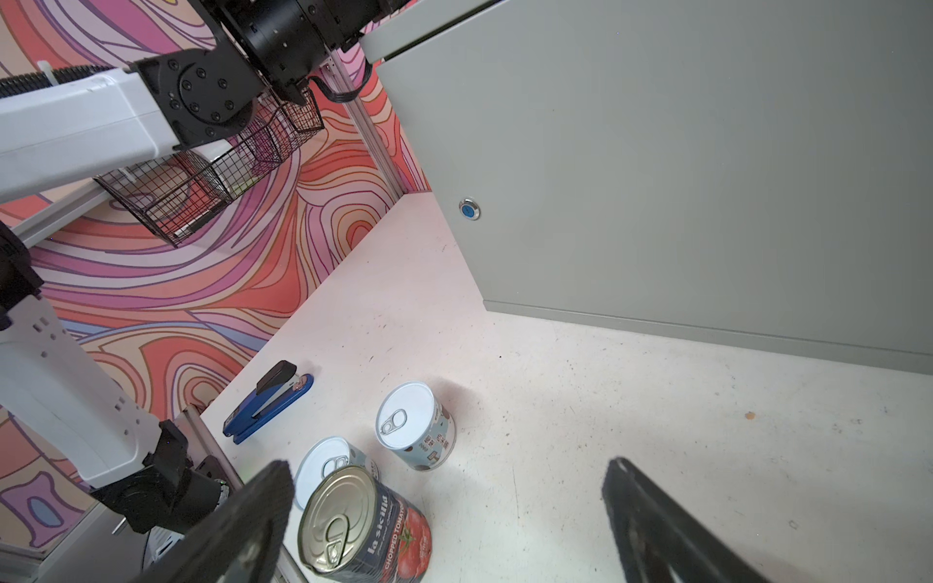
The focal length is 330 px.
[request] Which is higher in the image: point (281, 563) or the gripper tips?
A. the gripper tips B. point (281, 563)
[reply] A. the gripper tips
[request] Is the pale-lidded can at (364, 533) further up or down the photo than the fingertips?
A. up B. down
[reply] B. down
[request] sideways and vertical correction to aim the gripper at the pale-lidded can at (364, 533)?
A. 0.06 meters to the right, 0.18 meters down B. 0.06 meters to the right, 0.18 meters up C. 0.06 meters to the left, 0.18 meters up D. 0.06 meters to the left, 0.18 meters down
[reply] D. 0.06 meters to the left, 0.18 meters down
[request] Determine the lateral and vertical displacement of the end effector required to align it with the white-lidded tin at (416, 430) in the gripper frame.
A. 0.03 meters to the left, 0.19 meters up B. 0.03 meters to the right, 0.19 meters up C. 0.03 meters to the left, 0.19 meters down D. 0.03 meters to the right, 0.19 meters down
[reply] C. 0.03 meters to the left, 0.19 meters down
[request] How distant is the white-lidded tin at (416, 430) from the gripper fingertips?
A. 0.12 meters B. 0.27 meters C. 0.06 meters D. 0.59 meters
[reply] B. 0.27 meters
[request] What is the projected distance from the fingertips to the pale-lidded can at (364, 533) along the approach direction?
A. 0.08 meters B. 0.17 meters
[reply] A. 0.08 meters
